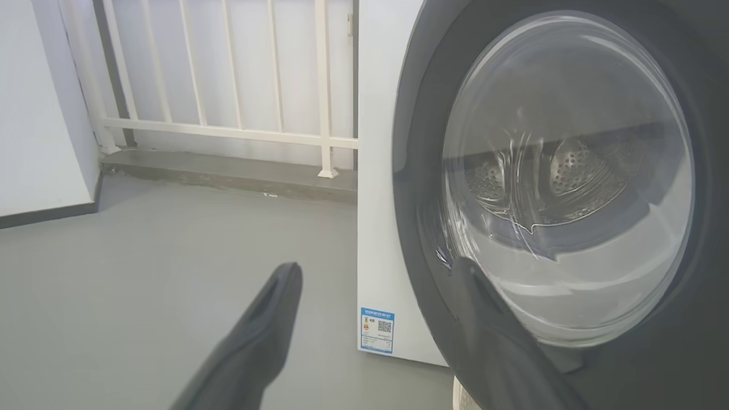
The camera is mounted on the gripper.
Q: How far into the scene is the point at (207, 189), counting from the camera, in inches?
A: approximately 57.7 in
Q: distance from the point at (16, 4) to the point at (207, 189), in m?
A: approximately 0.767 m
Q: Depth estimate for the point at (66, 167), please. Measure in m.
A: approximately 1.166 m
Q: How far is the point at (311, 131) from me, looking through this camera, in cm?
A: approximately 135.3 cm
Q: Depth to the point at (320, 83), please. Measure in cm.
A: approximately 123.6 cm
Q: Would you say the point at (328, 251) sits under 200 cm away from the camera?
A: yes
